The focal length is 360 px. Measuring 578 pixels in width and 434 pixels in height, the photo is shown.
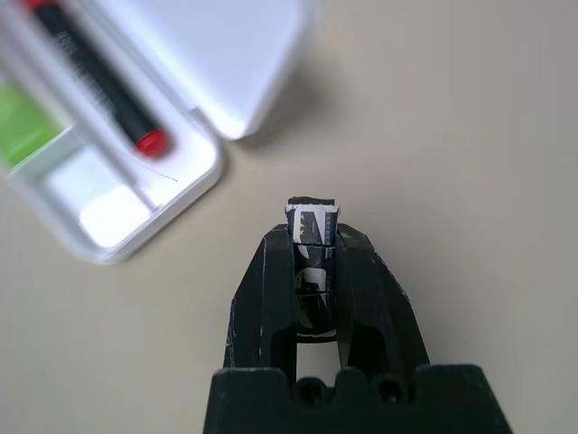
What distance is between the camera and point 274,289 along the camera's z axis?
3.51 inches

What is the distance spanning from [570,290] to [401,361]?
7.54 inches

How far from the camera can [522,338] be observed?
0.638ft

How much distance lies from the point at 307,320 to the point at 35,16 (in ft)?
0.685

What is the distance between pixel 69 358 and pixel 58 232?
62 mm

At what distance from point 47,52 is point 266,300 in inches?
7.56

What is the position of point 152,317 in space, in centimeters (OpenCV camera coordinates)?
(-6.6, 5.1, 17.7)

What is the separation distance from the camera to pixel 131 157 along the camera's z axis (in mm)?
185

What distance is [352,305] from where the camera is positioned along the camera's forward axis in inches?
3.37

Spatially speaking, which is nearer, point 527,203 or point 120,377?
point 120,377

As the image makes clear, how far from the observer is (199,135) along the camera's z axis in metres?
0.190

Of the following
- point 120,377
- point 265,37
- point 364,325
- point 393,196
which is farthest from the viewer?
point 393,196

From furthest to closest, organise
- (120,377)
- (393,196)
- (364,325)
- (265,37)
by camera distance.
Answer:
(393,196) → (120,377) → (265,37) → (364,325)

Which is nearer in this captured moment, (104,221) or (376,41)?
(104,221)

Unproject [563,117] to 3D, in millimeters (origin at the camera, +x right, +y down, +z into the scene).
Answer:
(173, -62, 218)

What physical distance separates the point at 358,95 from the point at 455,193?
8.0cm

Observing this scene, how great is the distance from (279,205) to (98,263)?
0.319ft

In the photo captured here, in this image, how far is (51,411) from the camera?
6.50 inches

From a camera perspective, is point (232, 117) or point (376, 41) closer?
point (232, 117)

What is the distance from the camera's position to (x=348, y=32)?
21.4 centimetres

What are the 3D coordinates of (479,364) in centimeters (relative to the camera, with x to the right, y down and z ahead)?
(10.5, 8.0, 19.0)

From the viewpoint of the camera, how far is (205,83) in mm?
177

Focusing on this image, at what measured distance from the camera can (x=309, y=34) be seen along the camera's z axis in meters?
0.129
